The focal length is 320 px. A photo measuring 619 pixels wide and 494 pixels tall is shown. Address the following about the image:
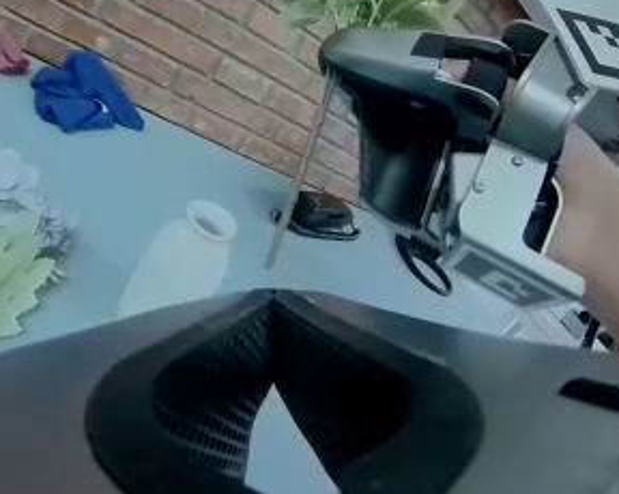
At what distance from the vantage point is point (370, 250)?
2.286 ft

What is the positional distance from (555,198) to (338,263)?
0.45 metres

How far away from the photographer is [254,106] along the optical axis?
1.964ft

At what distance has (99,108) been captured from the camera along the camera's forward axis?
1.287ft

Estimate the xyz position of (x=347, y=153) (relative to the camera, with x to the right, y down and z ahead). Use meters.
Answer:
(0.092, -0.216, 0.746)

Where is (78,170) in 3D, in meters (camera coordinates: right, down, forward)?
(-0.275, -0.075, 0.324)

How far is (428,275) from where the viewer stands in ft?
2.53

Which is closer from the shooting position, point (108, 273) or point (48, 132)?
point (108, 273)

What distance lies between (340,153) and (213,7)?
16.97 inches

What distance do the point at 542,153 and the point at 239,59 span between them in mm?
558

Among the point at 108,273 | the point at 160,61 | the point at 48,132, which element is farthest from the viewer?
the point at 160,61

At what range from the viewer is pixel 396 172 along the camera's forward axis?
0.18 metres

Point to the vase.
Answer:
(177, 258)

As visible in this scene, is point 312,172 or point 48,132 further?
point 312,172

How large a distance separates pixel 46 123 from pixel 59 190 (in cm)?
13.6

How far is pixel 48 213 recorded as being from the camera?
0.19 metres

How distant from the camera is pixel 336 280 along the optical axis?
1.721 feet

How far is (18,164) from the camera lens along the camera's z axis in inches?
6.74
